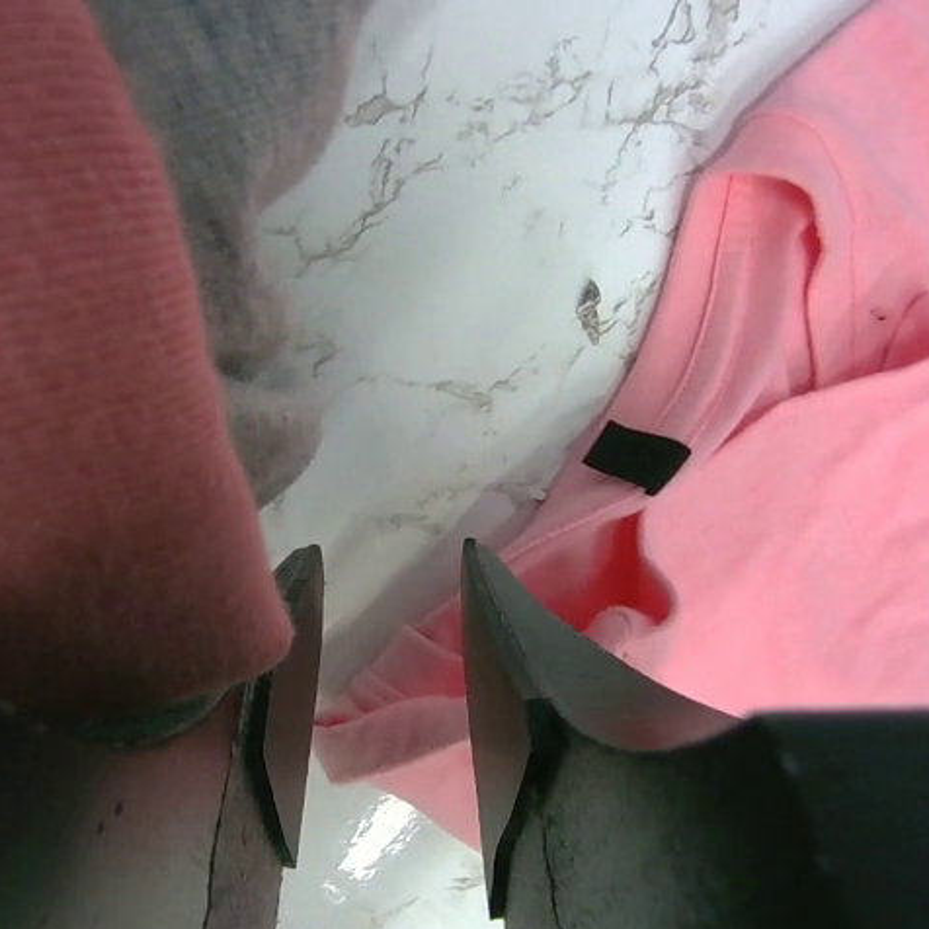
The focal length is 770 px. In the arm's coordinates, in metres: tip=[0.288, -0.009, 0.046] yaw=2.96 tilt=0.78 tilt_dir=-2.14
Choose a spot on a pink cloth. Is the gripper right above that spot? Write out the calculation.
Pink cloth: at (818, 565)
Spot straight below the gripper: (339, 528)
Offset right in the picture ≈ 0.138 m
Offset up in the picture ≈ -0.020 m
Picture right, in the arm's axes = (cos(yaw), sin(yaw)) = (cos(2.96), sin(2.96)) = (-0.984, 0.181)
Picture up, in the arm's axes = (-sin(yaw), cos(yaw)) = (-0.181, -0.984)
Move = offset right * picture right + offset up * picture up = 0.138 * (-0.984, 0.181) + (-0.020) * (-0.181, -0.984) = (-0.132, 0.045) m
Goal = tip + move = (0.288, -0.009) + (-0.132, 0.045) = (0.156, 0.036) m
Length of the move = sqrt((-0.132)^2 + 0.045^2) = 0.139 m
Lined up (within 0.02 m)? 0.139 >= 0.02, so no
